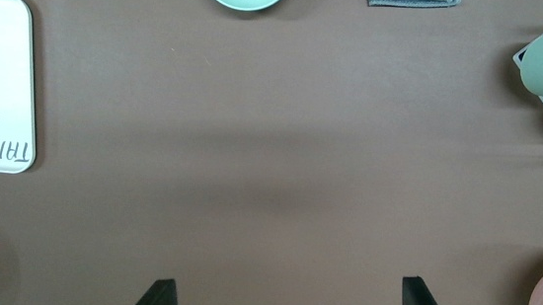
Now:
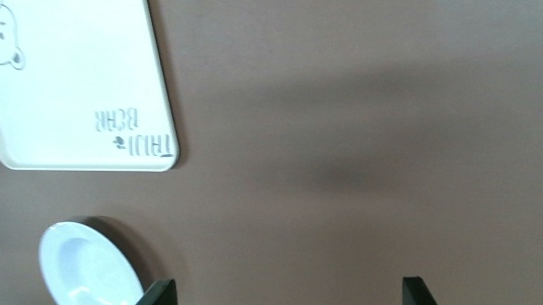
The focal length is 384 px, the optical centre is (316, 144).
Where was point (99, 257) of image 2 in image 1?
out of view
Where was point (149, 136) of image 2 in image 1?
[7, 142]
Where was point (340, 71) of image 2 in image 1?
[181, 116]
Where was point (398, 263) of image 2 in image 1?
[205, 257]
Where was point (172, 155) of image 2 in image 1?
[27, 161]
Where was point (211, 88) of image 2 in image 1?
[77, 112]
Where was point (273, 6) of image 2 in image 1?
[140, 63]
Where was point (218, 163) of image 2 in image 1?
[71, 171]
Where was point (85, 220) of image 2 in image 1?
out of view
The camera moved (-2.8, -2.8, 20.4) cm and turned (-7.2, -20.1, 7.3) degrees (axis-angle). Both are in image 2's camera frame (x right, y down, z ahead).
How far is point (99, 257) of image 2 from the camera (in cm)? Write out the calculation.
In image 1: out of view, so can't triangulate
Depth by eye ~ 60.9 cm
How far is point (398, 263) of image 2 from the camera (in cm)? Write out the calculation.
In image 1: (205, 257)
Lens distortion: small
Without the rotation = (205, 257) rotated by (7.2, 20.1, -7.3) degrees = (355, 207)
Parallax in y = 207 - 263 = -56 px
Pixels from centre = 207 - 144 = 63 px
Depth = (focal length * move down - pixels from centre * move ahead) / parallax = (384 * (-2.8) - 63 * 20.4) / (-56) = (-1075.2 - 1285.2) / (-56) = -2360.4 / (-56) = 42.1 cm
